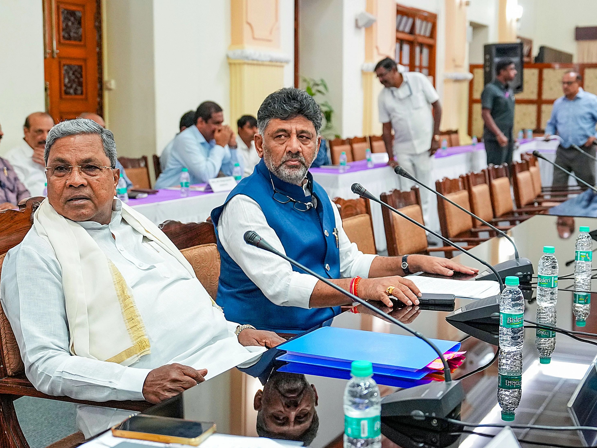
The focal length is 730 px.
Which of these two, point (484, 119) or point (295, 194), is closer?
point (295, 194)

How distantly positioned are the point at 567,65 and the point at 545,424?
11036 millimetres

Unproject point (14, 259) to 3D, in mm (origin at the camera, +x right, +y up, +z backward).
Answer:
(-561, -71, -1459)

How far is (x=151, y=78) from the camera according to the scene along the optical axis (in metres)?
6.05

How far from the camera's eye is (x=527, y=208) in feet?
15.5

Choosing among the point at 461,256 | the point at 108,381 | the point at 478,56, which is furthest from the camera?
the point at 478,56

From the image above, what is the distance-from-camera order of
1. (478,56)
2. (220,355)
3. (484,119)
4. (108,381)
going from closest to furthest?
(108,381) → (220,355) → (484,119) → (478,56)

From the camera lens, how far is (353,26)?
28.4 ft

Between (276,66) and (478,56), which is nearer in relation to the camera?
(276,66)

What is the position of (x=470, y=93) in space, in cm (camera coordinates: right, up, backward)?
(282, 214, -1190)

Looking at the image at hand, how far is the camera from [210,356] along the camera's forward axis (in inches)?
63.4

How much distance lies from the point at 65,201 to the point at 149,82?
15.5 feet

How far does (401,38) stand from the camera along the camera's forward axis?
996 centimetres

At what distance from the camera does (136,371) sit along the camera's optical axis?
139cm

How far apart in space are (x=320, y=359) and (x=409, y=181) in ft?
15.6

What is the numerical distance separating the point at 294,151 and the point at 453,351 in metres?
0.75

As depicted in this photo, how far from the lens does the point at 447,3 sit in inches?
434

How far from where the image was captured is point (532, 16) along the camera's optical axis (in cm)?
1660

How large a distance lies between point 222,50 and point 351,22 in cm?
241

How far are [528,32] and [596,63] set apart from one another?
3.89 m

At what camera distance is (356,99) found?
8845 millimetres

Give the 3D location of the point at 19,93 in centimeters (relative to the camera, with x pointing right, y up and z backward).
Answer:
(-197, 92, -520)

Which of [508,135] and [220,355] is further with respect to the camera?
[508,135]
